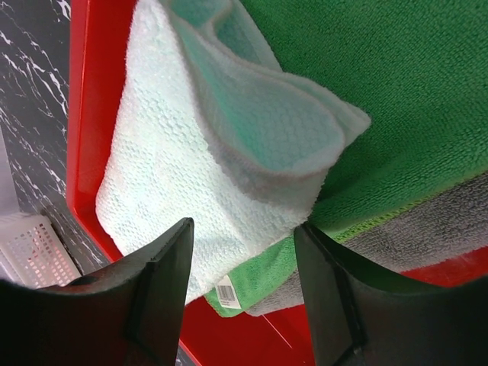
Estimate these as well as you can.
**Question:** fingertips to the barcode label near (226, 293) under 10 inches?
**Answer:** Yes.

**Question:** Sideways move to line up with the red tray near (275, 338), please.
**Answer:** Right: 30 millimeters.

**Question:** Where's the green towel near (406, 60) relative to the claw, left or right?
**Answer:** Right.

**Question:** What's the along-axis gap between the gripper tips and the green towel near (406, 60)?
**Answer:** About 12 millimeters.

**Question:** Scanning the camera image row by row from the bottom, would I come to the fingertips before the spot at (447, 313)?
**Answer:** No.

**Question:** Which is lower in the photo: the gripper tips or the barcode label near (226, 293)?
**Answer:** The barcode label near (226, 293).

